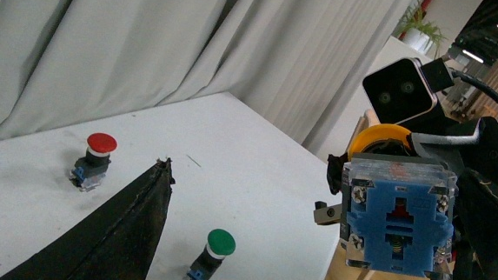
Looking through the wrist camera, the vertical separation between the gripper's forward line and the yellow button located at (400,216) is 0.5 inches down.
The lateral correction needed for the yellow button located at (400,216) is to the right.
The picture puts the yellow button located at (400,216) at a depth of 4.0 inches.
